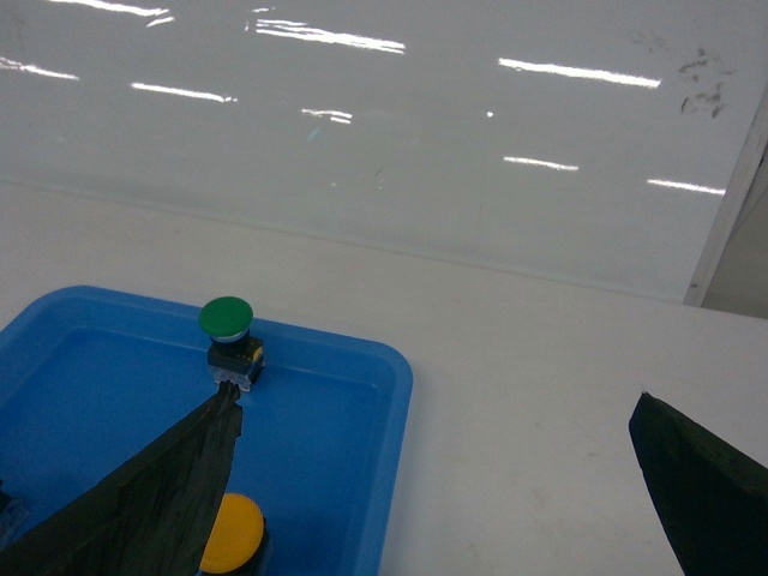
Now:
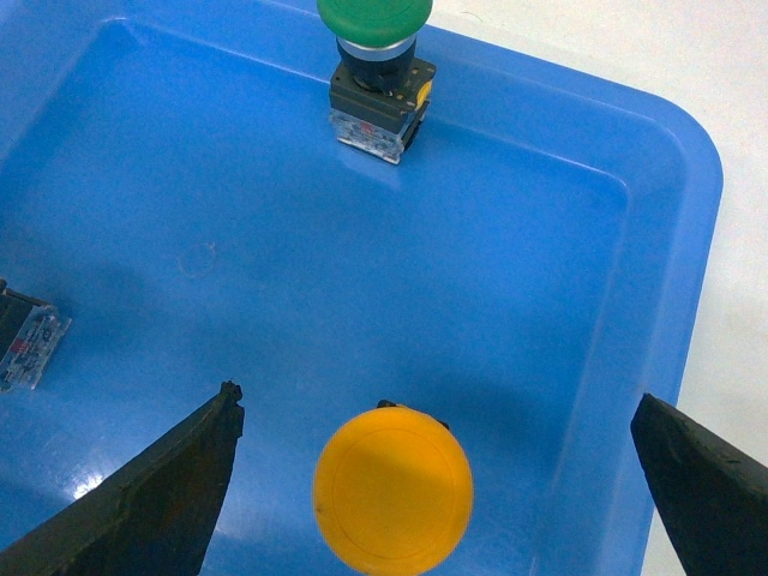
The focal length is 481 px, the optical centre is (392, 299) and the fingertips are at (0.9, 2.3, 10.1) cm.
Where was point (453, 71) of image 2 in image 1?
[276, 340]
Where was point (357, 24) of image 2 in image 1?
[216, 328]
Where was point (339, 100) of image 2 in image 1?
[212, 361]
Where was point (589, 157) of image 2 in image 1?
[353, 376]
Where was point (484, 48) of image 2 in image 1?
[290, 327]
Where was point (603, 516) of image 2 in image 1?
[355, 563]
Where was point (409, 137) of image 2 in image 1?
[254, 376]
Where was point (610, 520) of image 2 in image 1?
[358, 563]
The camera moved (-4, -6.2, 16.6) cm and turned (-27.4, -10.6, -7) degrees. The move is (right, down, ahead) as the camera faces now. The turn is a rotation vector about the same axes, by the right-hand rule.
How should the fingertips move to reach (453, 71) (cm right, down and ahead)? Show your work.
Match in image 1: (276, 340)
Lens distortion: small
With the camera's turn undone = (276, 340) rotated by (27.4, 10.6, 7) degrees = (373, 91)
Disparity in x = 373 - 453 = -80 px
Pixels from centre = 373 - 392 = -19 px
Depth = (focal length * move right - pixels from centre * move ahead) / disparity = (481 * (-4) - (-19) * 16.6) / (-80) = (-1924 - (-315.4)) / (-80) = -1608.6 / (-80) = 20.1 cm
Right of the camera = (x - centre x) * depth / focal length = (453 - 392) * 20.1 / 481 = 2.5 cm
Down from the camera = (y - centre y) * depth / focal length = (71 - 299) * 20.1 / 481 = -9.5 cm
From the fingertips = (right, down, depth) - fingertips = (2.5, -9.5, 20.1) - (0.9, 2.3, 10.1) = (1.6, -11.8, 10.0) cm
Between the fingers? no
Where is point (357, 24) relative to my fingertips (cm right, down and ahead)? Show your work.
Match in image 1: (216, 328)
Lens distortion: too large to triangulate
Depth ~ 15.2 cm
Right of the camera = (x - centre x) * depth / focal length = (357 - 392) * 15.2 / 481 = -1.1 cm
Down from the camera = (y - centre y) * depth / focal length = (24 - 299) * 15.2 / 481 = -8.7 cm
From the fingertips = (right, down, depth) - fingertips = (-1.1, -8.7, 15.2) - (0.9, 2.3, 10.1) = (-2.0, -11.0, 5.1) cm
Between the fingers? no
